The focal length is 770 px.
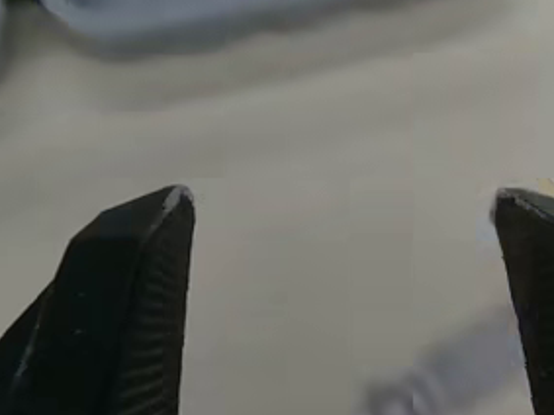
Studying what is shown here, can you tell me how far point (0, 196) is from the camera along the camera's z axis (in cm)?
16.4

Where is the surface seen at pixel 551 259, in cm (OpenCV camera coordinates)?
(3.1, 0.6, 8.7)

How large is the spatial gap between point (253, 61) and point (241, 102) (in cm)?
1.1

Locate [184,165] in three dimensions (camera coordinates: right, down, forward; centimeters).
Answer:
(-2.0, -0.9, 16.9)

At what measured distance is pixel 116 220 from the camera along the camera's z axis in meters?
0.085

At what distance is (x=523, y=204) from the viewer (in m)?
0.097

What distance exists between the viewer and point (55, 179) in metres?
0.166

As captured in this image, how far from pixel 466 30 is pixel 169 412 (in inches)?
5.26

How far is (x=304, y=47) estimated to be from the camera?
18.0 cm

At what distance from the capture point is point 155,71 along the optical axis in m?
0.175

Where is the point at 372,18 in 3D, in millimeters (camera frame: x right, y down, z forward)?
(23, -46, 183)

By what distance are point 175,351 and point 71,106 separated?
9.7cm

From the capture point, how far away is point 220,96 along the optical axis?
17.5 centimetres

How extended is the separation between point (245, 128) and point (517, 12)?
76 mm

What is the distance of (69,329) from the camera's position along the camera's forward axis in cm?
6.8

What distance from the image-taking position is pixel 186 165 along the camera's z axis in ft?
0.556
